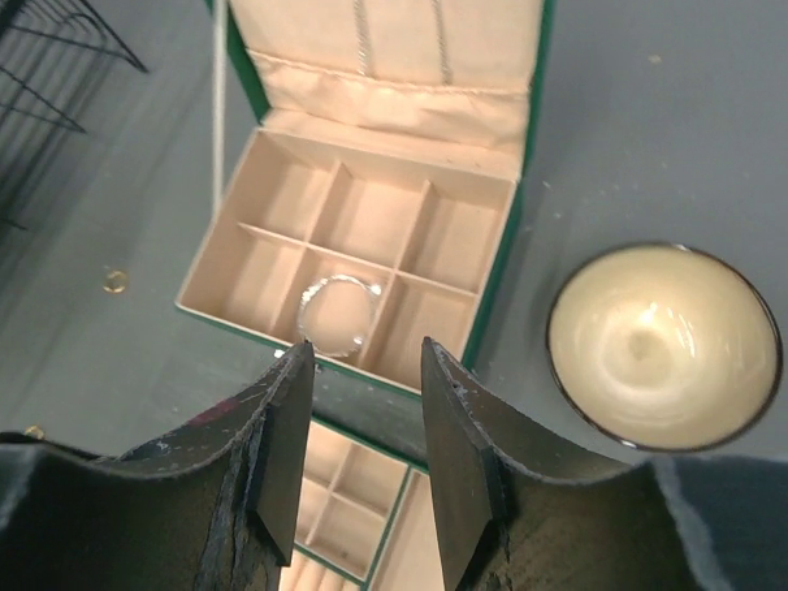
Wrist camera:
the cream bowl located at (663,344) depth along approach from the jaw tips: 4.4 in
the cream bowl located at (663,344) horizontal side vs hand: right
